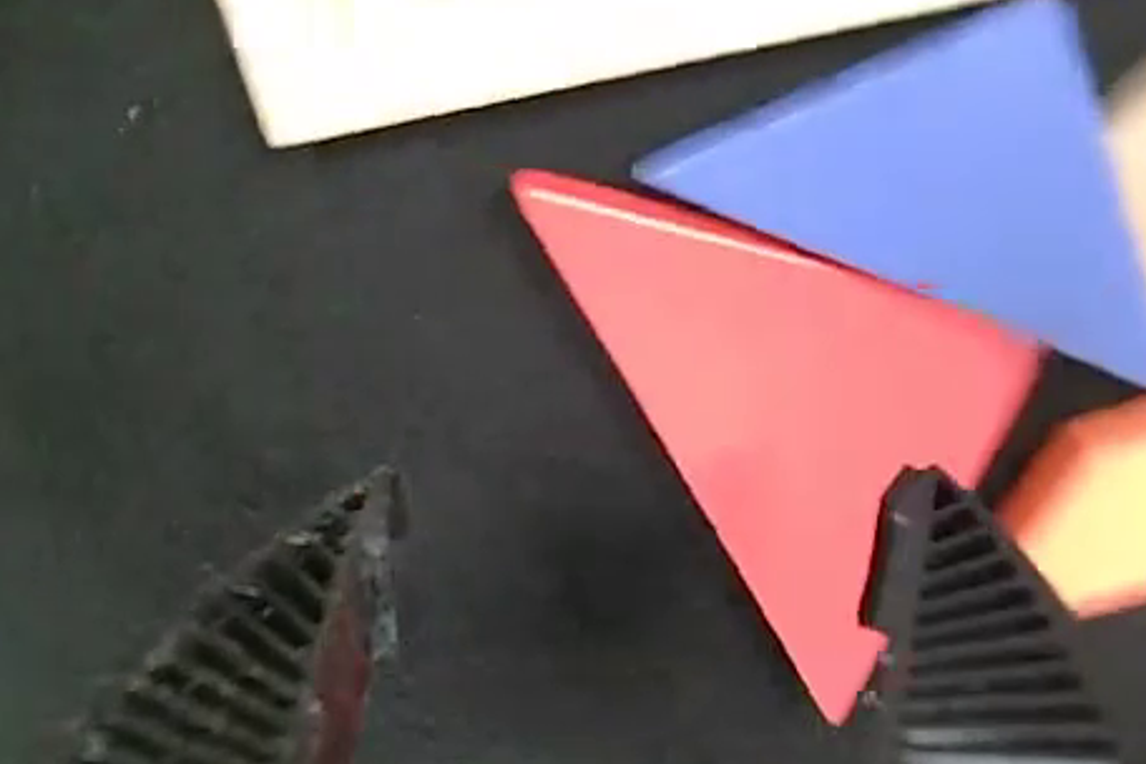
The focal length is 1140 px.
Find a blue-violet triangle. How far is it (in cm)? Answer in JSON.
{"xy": [943, 172], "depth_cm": 13.5}
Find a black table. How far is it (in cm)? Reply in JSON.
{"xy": [16, 270], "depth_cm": 15.1}
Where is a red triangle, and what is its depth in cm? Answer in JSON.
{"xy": [818, 398], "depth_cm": 15.2}
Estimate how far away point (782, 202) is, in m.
0.138
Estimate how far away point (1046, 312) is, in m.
0.143
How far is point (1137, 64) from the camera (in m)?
0.137
